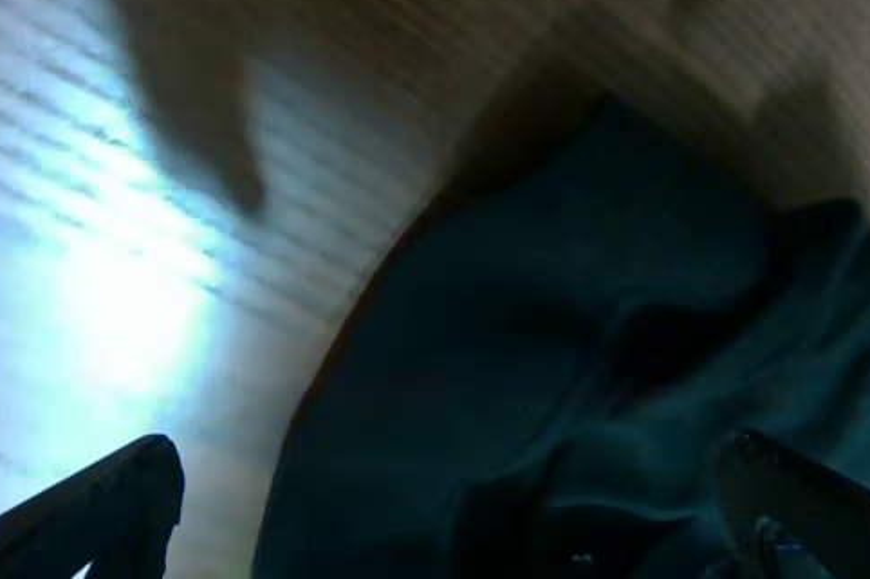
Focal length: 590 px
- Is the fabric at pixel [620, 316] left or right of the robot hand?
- Right
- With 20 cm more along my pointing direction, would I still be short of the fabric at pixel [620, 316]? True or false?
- False
